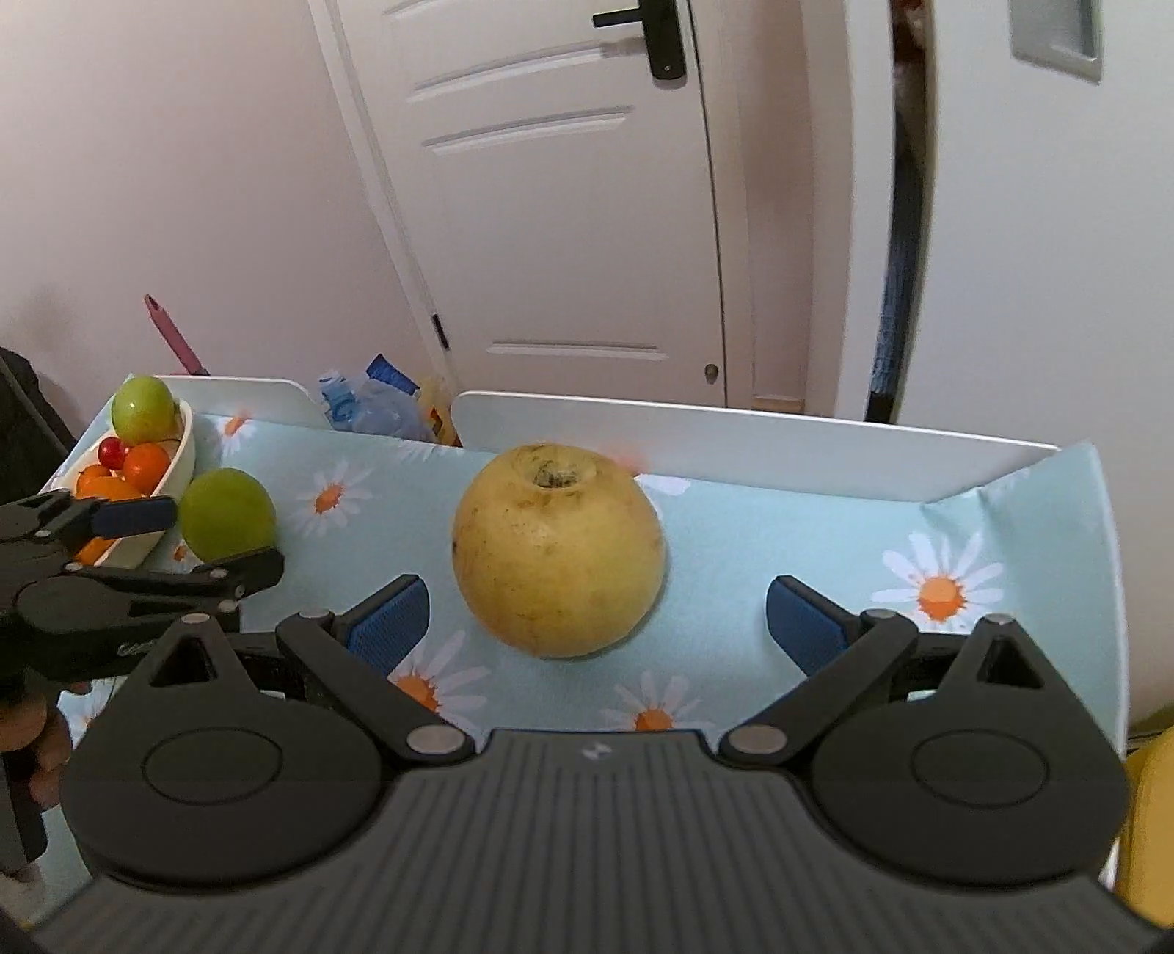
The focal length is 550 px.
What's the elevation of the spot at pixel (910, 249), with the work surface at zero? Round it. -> It's 0.07 metres up.
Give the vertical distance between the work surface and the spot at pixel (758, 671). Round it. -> Its height is 0.00 metres.
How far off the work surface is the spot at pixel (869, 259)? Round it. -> Its height is 0.07 metres.
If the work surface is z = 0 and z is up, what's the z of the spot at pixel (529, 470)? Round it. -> Its height is 0.06 metres.
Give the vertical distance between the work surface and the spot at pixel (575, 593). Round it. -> It's 0.04 metres up.
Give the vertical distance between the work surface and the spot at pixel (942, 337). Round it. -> It's 0.03 metres up.
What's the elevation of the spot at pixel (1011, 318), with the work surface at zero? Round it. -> It's 0.05 metres up.
